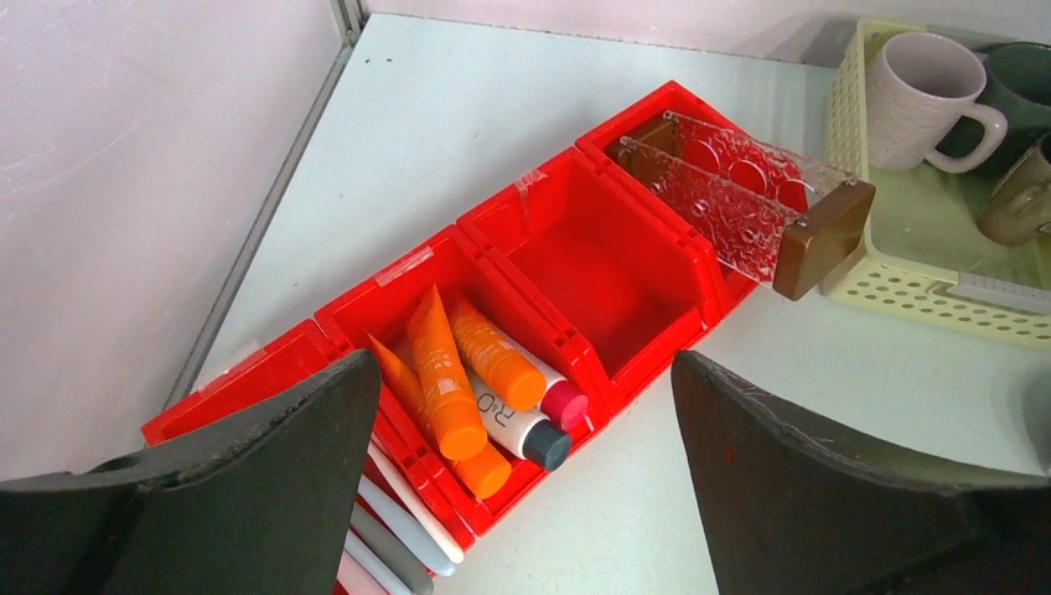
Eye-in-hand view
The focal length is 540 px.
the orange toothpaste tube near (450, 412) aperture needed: 0.028m
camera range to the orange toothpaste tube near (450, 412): 0.311m
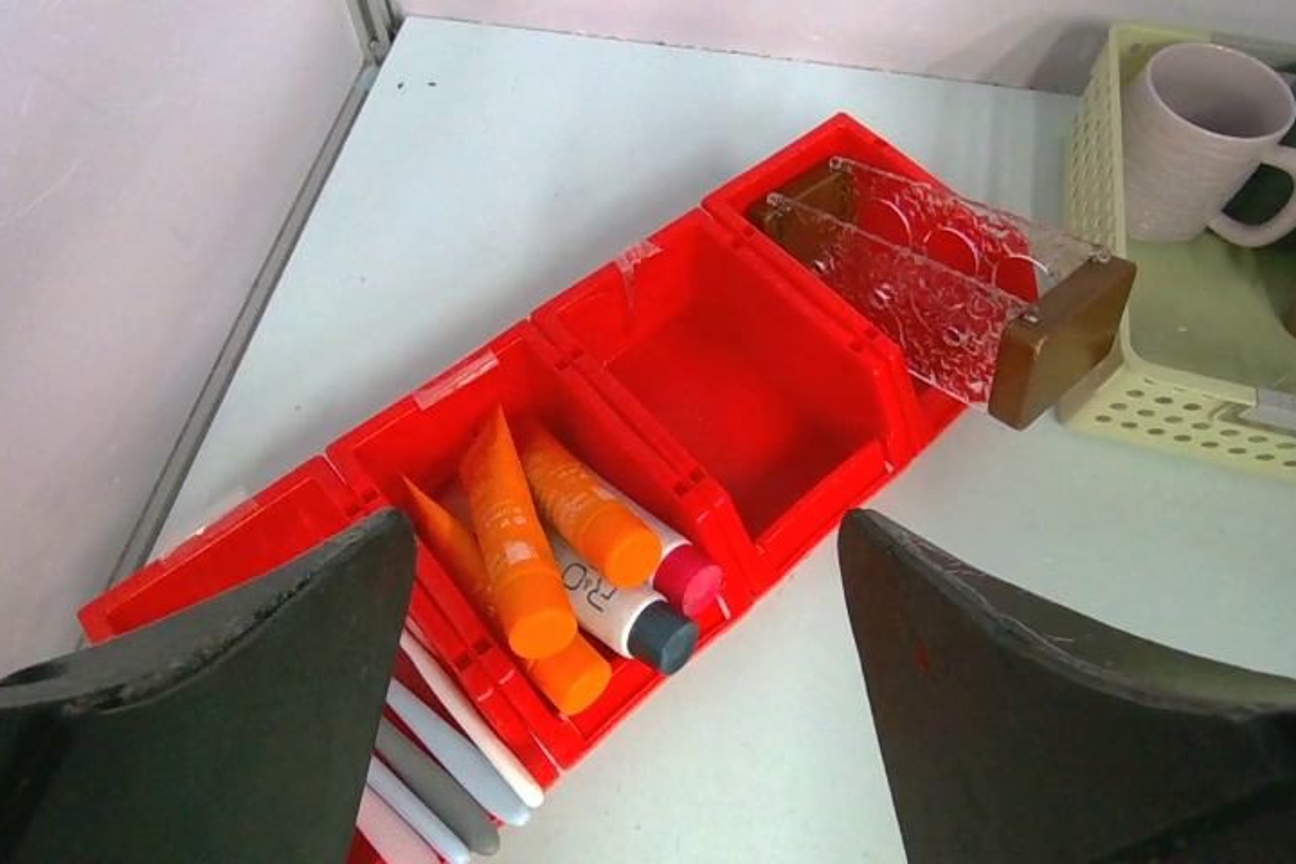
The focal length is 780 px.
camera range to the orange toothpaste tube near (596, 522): 0.339m
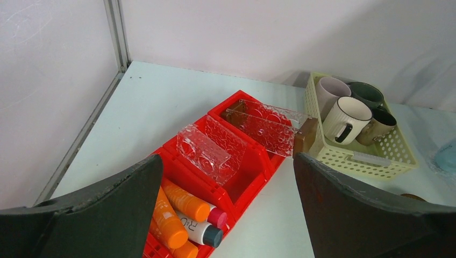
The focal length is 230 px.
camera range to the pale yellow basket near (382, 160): 0.469m
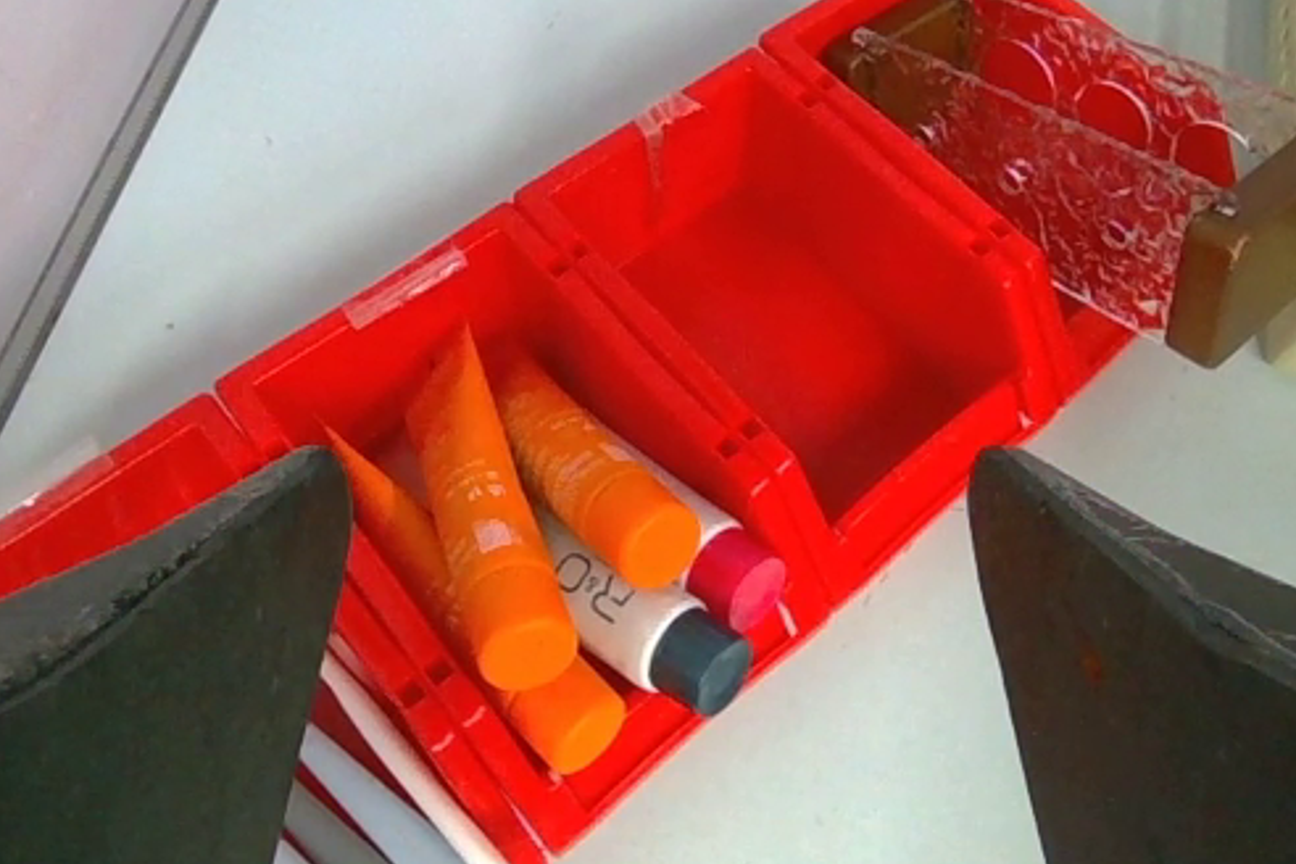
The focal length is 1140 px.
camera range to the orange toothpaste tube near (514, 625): 0.310m
